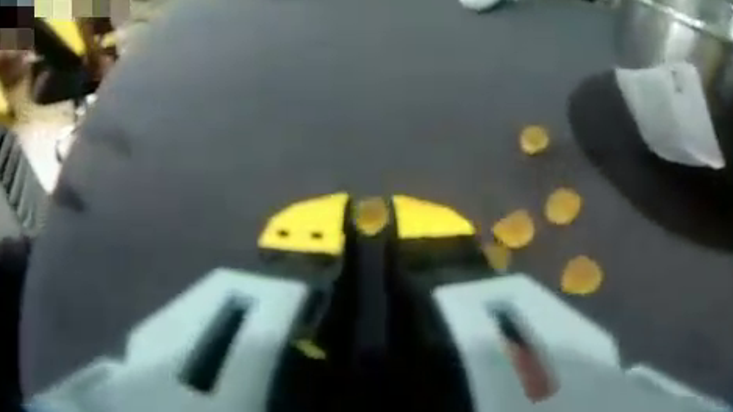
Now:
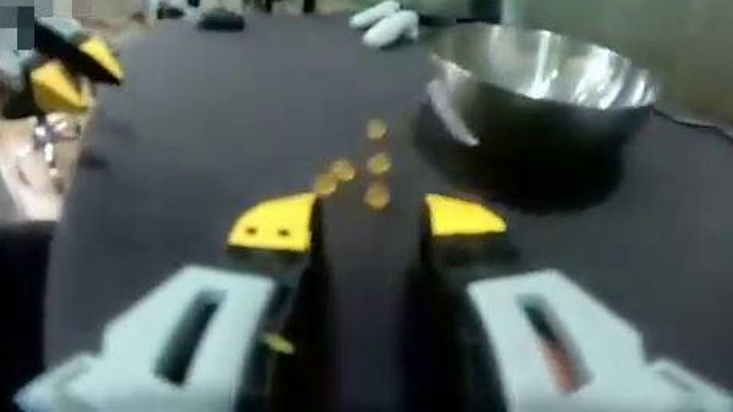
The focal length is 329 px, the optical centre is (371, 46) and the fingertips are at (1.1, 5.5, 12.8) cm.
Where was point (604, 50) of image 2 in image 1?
out of view
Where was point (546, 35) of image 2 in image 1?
[725, 4]
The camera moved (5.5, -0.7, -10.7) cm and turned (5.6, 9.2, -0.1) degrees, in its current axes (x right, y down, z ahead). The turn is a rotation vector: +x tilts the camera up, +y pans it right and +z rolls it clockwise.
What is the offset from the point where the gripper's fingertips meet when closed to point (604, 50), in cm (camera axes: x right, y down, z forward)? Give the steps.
In image 1: out of view, so can't triangulate
Estimated depth ~ 25.9 cm
Right of the camera ~ 22.4 cm
Down from the camera ~ 0.4 cm
Offset = (right, down, depth) - fingertips = (22.4, 0.4, 25.9) - (1.1, 5.5, 12.8) = (21.3, -5.1, 13.1) cm
Between the fingers? no
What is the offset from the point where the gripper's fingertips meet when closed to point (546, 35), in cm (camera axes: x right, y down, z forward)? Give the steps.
In image 1: (725, 4)
Lens distortion: too large to triangulate
Estimated depth ~ 30.4 cm
Right of the camera ~ 18.0 cm
Down from the camera ~ -1.2 cm
Offset = (right, down, depth) - fingertips = (18.0, -1.2, 30.4) - (1.1, 5.5, 12.8) = (16.9, -6.7, 17.6) cm
Between the fingers? no
